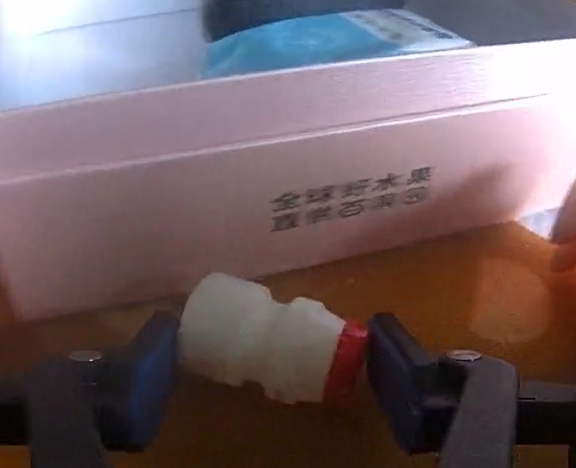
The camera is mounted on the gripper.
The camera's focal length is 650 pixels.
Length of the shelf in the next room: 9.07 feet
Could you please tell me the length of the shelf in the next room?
The shelf in the next room is 9.07 feet long.
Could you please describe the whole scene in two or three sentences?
A small cream-coloured bottle with a red end is lying on its side between two dark gripper fingers, above a brown surface. Behind it is a pale pink box with dark printed characters on its side. A light blue packet and something dark can be seen inside the box.
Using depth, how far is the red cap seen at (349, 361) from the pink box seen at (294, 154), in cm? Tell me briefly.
Around 5.2 centimeters.
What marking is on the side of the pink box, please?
Two lines of dark Chinese characters
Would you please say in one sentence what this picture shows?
The picture shows a gripper's dark fingers on either side of a small pale bottle with a red end, in front of a pink box that holds a blue packet.
